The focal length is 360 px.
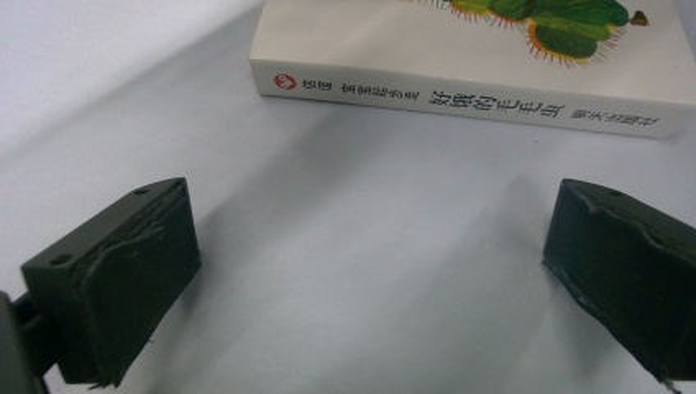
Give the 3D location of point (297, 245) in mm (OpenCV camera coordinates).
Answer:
(-14, 13, 97)

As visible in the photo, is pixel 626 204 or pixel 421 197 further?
pixel 421 197

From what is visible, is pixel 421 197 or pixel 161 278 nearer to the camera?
pixel 161 278

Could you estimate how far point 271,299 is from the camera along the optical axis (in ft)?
0.299

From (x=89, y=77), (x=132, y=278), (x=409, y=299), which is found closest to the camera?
(x=132, y=278)

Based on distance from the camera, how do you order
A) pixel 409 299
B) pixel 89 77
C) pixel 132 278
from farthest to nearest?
pixel 89 77
pixel 409 299
pixel 132 278

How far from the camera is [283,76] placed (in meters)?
0.106

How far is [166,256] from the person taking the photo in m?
0.071

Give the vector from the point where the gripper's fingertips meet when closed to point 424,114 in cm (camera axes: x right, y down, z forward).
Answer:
(1.5, -2.9, 0.3)

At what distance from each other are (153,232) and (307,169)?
48 millimetres

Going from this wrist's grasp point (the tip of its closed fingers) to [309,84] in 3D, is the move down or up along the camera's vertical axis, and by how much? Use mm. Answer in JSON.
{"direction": "up", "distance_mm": 36}

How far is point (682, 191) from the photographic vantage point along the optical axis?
10.6cm

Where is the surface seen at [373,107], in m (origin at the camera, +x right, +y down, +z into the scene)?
(0.008, -0.029, 0.115)

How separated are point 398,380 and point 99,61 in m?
0.136

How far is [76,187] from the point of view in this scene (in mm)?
102

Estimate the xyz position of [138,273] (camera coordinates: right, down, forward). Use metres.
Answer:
(-0.037, 0.013, 0.063)

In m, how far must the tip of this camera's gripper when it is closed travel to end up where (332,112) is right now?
0.033

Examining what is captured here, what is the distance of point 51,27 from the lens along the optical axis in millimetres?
126

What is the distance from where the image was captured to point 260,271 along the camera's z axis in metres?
0.094

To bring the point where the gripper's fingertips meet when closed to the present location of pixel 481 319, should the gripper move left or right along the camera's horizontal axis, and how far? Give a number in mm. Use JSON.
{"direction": "right", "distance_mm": 24}

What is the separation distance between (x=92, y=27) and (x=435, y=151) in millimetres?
128

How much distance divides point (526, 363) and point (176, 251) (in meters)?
0.086

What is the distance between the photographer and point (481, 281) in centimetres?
9.4

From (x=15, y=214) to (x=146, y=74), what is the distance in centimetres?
5.6

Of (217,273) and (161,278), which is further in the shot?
(217,273)

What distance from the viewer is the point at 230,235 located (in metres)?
0.098
